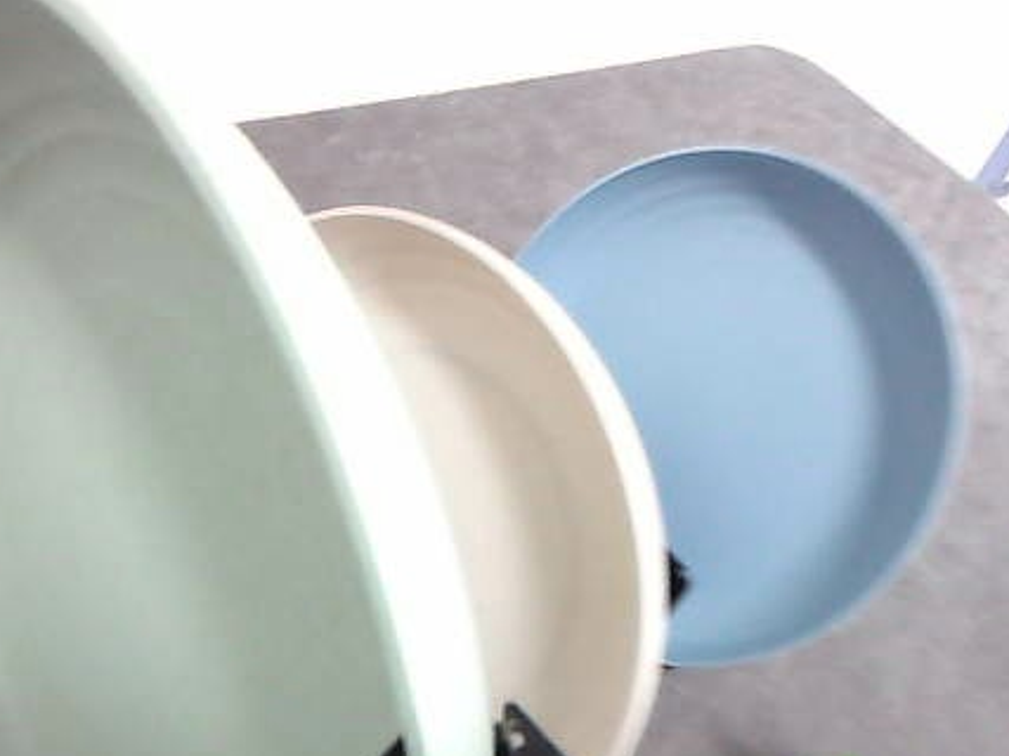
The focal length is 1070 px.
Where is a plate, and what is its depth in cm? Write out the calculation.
Location: (762, 310)
Opposite edges: (684, 151), (855, 607)
Apparent size = sqrt((855 - 684)^2 + (607 - 151)^2) = 487 px
Real size ≈ 18.6 cm
Depth = focal length * real size / apparent size = 1070 * 18.6 / 487 = 40.9 cm
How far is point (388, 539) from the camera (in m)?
0.090
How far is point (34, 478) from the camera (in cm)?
20.3
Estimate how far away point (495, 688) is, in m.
0.323
